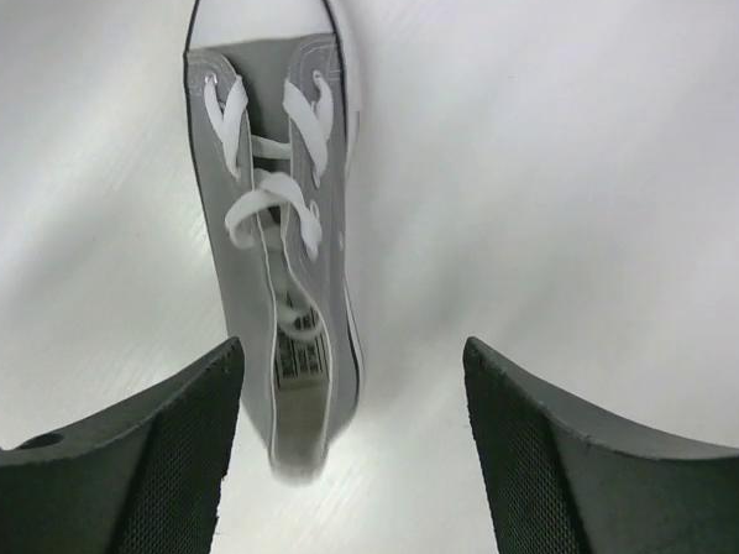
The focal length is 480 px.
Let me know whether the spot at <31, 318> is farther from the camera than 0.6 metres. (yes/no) no
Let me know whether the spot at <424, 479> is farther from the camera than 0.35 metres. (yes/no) no
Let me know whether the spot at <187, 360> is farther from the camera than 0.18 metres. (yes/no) yes
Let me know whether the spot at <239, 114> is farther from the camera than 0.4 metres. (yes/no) no
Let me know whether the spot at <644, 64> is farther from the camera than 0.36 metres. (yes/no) no
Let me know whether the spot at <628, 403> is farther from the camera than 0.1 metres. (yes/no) yes
